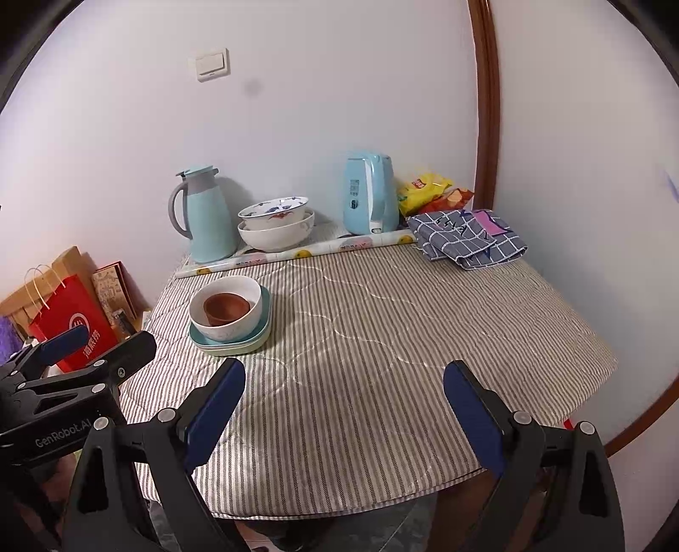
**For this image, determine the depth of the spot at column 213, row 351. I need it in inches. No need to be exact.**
~14 inches.

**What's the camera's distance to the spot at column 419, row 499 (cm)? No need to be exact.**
~21 centimeters.

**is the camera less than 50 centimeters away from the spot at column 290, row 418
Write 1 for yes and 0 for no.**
1

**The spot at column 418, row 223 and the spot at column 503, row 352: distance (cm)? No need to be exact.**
~35 centimeters.

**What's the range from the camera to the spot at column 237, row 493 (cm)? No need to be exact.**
~21 centimeters.

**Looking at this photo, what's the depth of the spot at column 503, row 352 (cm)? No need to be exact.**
~34 centimeters.

